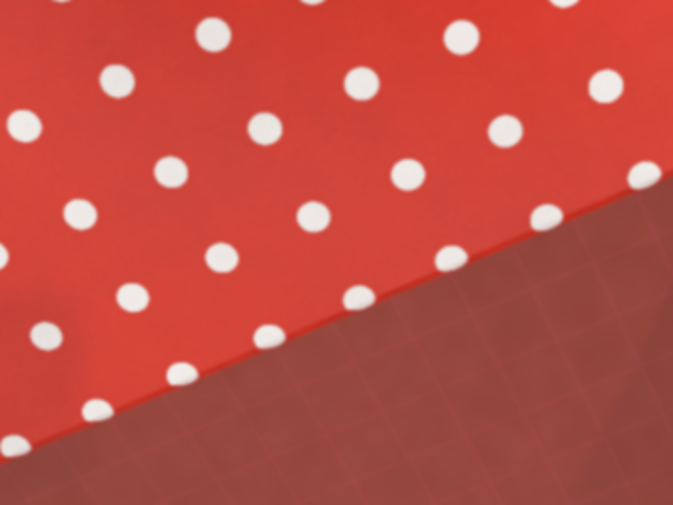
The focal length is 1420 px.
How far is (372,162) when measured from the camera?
0.20 m

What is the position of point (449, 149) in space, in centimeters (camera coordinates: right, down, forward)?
(1.6, -1.4, 20.1)

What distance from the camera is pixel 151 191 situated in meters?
0.20

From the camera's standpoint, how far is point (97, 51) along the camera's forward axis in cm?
19.6

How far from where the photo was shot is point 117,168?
0.20 m

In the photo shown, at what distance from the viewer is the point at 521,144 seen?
200mm

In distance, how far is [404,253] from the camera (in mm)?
208

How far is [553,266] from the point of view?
0.97 metres

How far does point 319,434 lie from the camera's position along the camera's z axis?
3.390ft

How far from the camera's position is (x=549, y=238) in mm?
962
